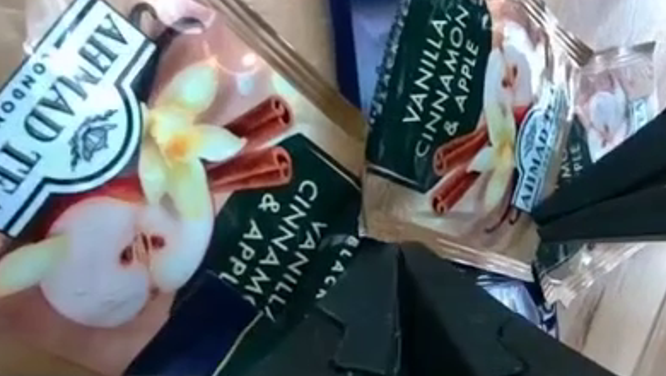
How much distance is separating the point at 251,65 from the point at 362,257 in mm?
38

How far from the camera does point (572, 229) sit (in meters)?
0.125

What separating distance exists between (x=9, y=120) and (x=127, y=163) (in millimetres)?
16

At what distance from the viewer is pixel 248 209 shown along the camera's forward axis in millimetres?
96

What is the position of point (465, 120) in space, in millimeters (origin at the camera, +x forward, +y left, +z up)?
(111, -27, 14)

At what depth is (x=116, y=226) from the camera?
0.085 metres

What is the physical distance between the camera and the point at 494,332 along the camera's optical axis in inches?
2.68

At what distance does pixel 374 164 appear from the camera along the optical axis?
4.02 inches

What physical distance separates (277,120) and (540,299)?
3.46 inches

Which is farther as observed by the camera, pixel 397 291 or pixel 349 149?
pixel 349 149

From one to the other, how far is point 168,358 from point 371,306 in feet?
0.120

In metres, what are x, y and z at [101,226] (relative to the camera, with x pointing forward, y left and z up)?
(0.084, 0.034, -0.006)

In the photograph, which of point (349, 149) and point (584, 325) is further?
point (584, 325)

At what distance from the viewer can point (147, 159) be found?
8.6 cm

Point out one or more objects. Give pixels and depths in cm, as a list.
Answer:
- vanilla sachet (477, 84): 11.1 cm

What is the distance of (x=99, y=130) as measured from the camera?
3.25 inches

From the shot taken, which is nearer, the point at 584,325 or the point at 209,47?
the point at 209,47

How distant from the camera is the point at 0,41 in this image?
0.248ft
